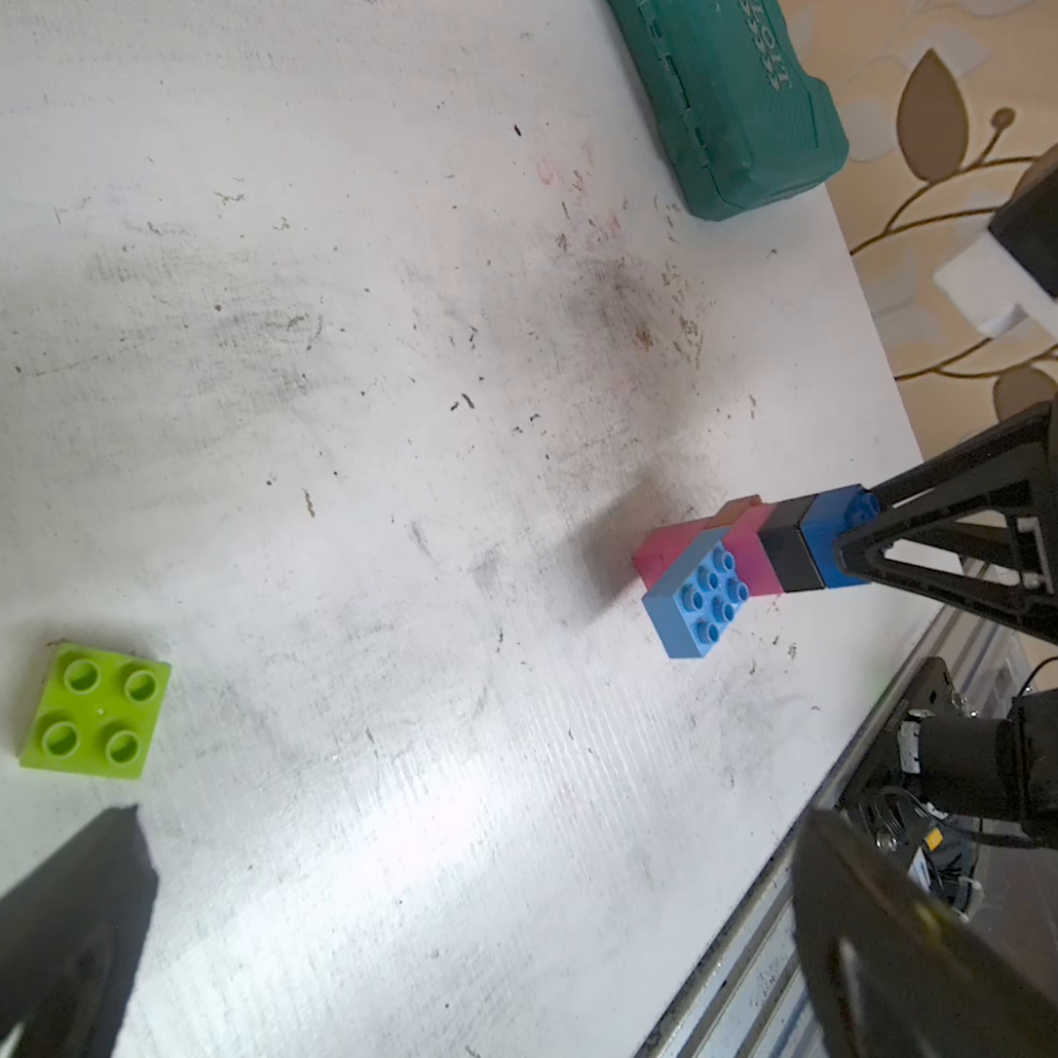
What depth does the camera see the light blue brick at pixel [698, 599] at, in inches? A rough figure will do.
12 in

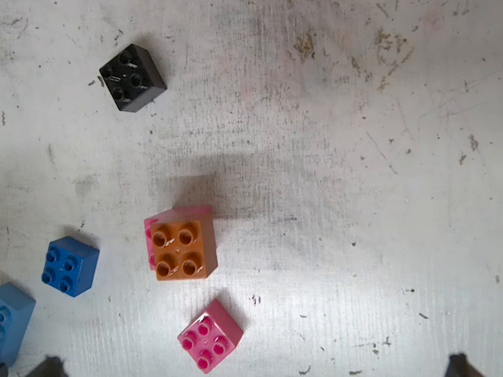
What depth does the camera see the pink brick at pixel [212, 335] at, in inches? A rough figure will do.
10 in

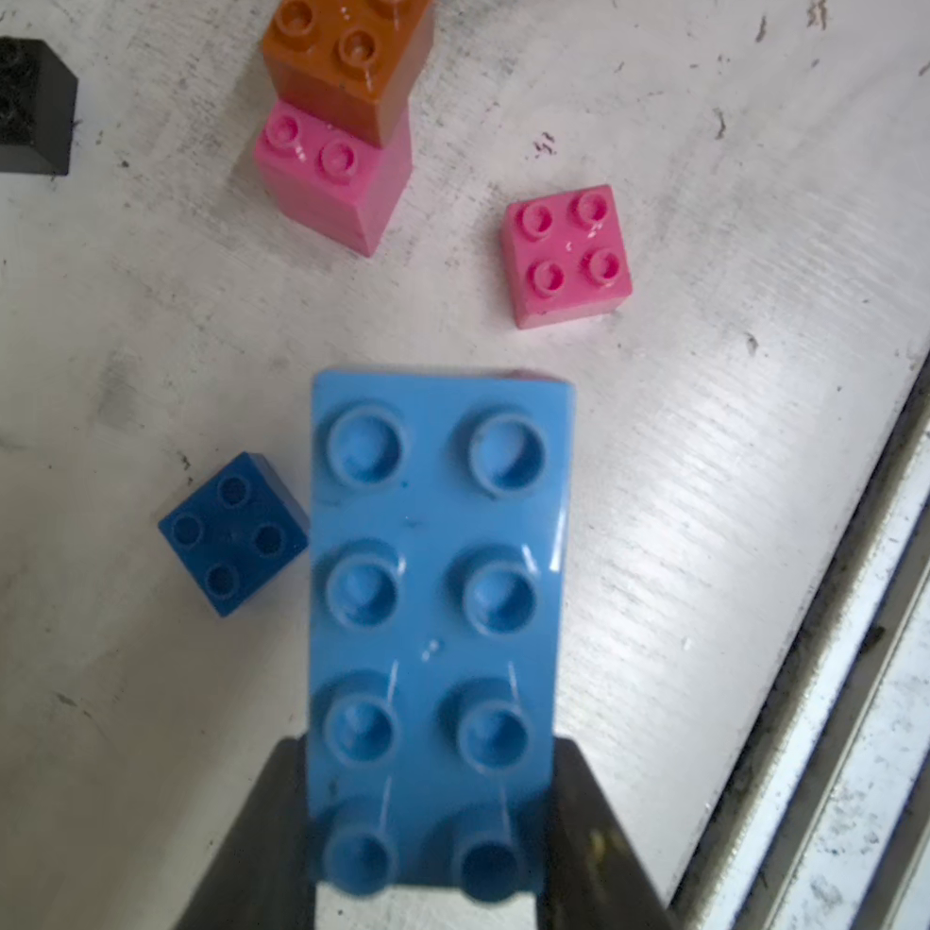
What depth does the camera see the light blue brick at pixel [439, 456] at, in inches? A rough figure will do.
3 in

